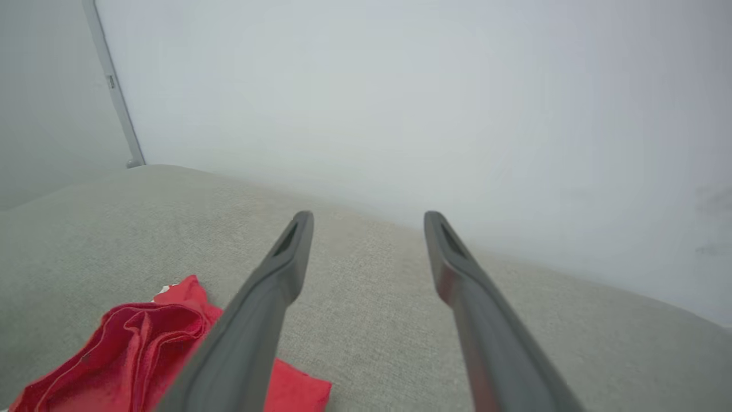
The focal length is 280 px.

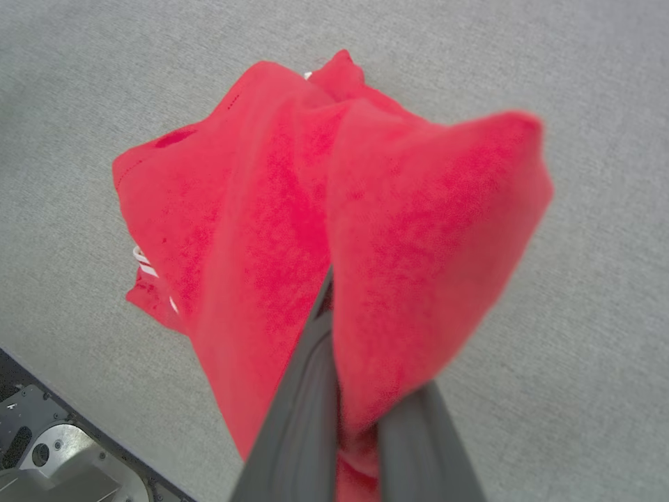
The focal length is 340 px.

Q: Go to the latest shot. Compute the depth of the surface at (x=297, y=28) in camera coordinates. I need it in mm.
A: 242 millimeters
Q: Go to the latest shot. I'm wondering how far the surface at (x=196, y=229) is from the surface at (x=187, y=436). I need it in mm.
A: 135 millimeters
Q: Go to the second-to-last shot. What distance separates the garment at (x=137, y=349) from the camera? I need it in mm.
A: 190 millimeters
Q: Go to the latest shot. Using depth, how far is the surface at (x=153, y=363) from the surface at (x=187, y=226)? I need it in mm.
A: 105 millimeters
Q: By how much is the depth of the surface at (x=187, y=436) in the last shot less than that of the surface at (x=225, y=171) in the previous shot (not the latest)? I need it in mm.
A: 611 millimeters
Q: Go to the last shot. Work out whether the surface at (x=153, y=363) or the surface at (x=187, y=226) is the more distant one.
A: The surface at (x=153, y=363)
